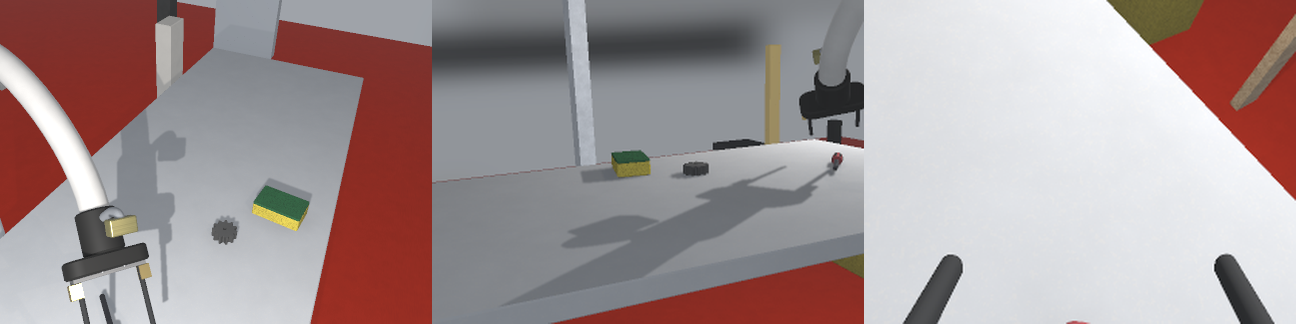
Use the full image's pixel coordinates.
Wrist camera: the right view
Guess how far the point at (1247, 244) is from the lens. Measure in inches. Roughly is fine.
The depth of the point at (1247, 244) is 10 inches.
Could you estimate how far the point at (1022, 66) is from the camera? Measure in inches. Roughly is fine.
The camera is separated from the point at (1022, 66) by 11 inches.
Along the viewing direction, how far away is the point at (1099, 235)? Measure in inches. Roughly is fine.
Looking through the camera, the point at (1099, 235) is about 9 inches away.
Tell me which of the point at (1159, 120) and the point at (1120, 300) sits nearer to the lens.
Between the point at (1120, 300) and the point at (1159, 120), the nearer to the camera turns out to be the point at (1120, 300).
What's the camera's distance to the point at (1066, 101)? Measure in inches. Roughly is fine.
The point at (1066, 101) is at a depth of 11 inches.
